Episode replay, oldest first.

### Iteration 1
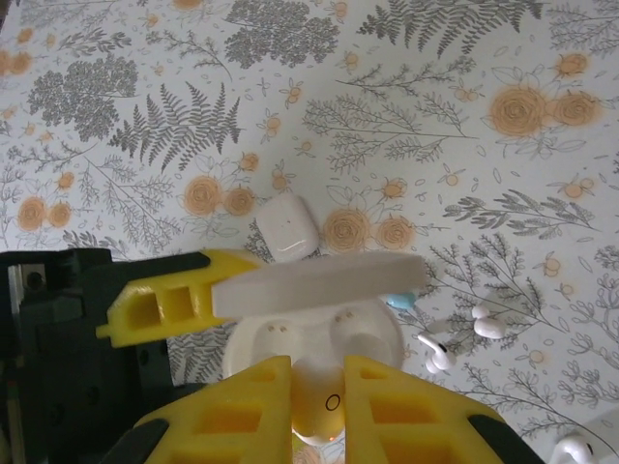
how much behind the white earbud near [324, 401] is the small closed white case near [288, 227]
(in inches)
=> 9.2 in
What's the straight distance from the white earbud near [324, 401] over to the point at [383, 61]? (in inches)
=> 13.1 in
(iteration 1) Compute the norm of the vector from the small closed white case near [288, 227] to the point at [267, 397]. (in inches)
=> 10.0 in

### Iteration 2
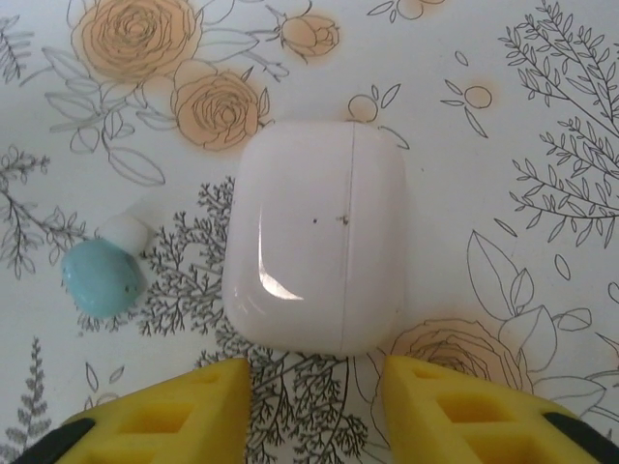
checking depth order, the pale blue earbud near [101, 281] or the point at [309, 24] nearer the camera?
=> the pale blue earbud near [101, 281]

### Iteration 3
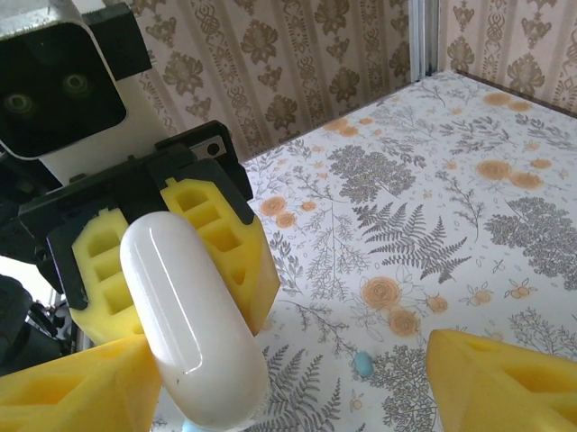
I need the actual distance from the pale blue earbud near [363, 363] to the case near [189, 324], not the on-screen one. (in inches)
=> 11.0 in
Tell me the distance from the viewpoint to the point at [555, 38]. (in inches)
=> 19.4 in
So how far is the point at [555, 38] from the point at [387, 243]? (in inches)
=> 15.3 in
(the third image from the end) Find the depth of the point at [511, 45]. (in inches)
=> 12.6 in
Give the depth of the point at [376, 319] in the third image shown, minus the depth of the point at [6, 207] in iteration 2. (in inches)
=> 9.8 in
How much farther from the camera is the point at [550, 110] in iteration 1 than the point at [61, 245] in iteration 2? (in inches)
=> 7.7 in
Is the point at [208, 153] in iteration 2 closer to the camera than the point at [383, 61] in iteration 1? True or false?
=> true
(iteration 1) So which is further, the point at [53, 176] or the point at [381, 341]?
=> the point at [53, 176]
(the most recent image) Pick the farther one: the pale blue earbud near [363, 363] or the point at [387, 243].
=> the point at [387, 243]
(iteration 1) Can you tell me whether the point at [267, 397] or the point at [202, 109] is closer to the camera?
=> the point at [267, 397]
